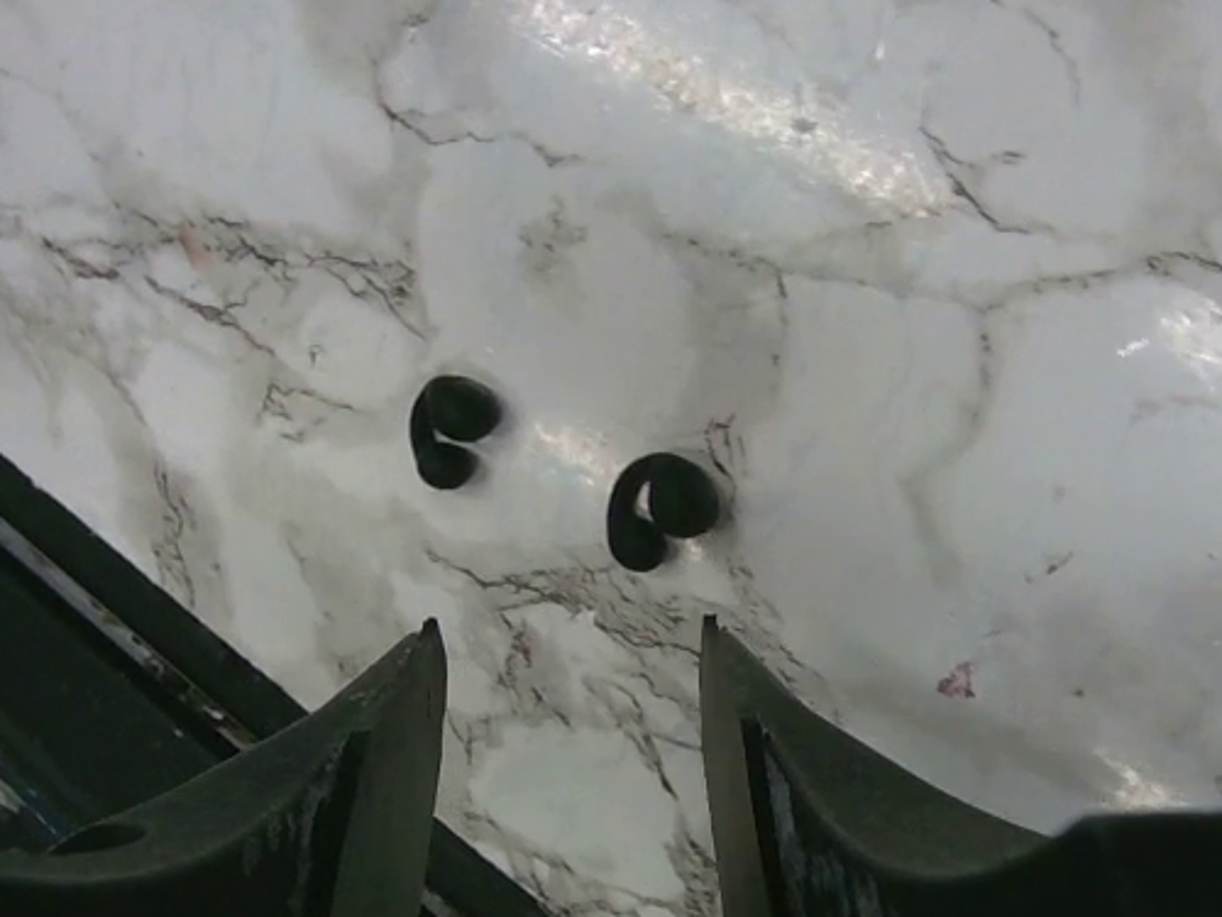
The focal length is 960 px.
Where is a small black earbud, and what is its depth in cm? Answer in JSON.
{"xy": [453, 407], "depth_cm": 21.9}
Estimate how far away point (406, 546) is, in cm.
24.2
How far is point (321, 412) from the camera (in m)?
0.246
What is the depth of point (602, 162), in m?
0.209
